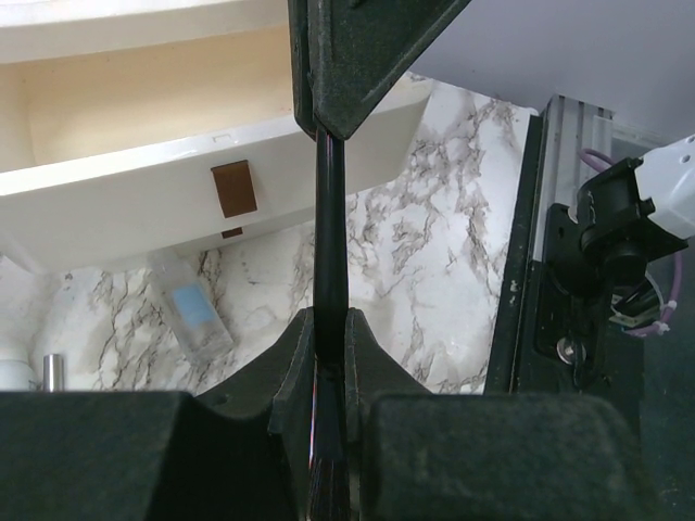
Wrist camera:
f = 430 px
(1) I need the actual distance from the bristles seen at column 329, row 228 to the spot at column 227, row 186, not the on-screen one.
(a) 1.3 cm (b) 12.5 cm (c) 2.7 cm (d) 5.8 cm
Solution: b
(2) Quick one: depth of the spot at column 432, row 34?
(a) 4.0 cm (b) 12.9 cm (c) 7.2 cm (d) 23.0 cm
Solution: b
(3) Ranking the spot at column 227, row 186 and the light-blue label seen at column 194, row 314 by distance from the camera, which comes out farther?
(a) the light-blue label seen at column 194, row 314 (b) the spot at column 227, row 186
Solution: a
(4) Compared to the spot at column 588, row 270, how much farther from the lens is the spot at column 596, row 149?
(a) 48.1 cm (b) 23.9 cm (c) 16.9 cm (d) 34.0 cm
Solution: c
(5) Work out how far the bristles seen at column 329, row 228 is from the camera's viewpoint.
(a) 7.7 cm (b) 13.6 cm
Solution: b
